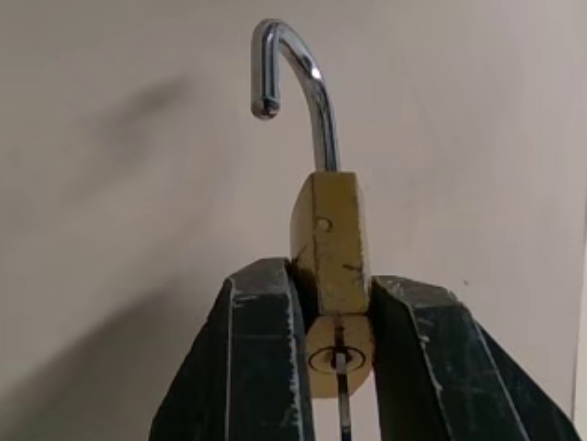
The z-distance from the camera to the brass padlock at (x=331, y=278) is 10.0 centimeters.
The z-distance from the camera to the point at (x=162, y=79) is 11.4 centimeters.
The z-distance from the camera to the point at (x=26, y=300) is 8.9 centimeters.
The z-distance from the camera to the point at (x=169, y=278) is 10.9 centimeters.
